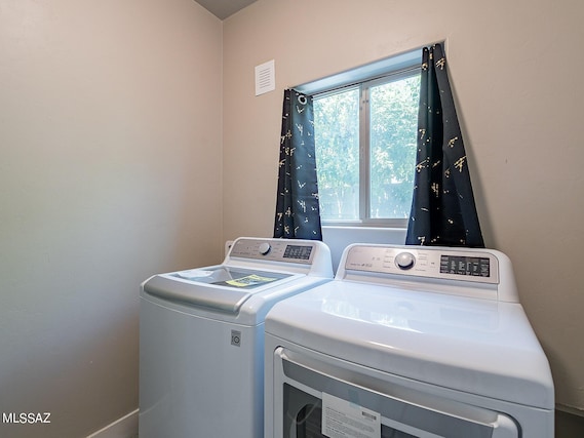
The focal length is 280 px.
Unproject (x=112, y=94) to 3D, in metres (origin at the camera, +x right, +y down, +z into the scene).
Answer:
(-0.98, -0.67, 1.52)

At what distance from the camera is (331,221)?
1.81 metres

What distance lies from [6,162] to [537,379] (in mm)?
1857

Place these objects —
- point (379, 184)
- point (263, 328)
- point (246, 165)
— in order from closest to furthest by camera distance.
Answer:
point (263, 328)
point (379, 184)
point (246, 165)

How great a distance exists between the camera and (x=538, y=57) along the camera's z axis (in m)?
1.12

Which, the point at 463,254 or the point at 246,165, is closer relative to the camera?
the point at 463,254

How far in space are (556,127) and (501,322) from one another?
0.85 m

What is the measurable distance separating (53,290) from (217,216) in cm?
105

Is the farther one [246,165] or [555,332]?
[246,165]

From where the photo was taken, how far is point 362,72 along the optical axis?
5.23 ft

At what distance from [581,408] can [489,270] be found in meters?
0.62

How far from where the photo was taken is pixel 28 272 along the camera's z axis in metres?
1.24

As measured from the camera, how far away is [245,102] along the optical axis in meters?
2.04

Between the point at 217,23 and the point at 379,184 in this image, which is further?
the point at 217,23

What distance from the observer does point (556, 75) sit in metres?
1.09

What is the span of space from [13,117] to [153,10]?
1.04m

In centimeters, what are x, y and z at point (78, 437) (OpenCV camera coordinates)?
(-106, 109, 139)

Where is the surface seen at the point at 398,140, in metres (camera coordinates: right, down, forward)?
(0.59, -0.44, 1.57)

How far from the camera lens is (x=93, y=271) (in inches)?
57.1

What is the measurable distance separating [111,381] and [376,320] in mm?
1572

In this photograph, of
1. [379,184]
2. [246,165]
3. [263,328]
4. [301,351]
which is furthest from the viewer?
[246,165]

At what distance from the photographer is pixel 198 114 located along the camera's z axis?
6.56ft

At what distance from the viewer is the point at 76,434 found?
4.54ft
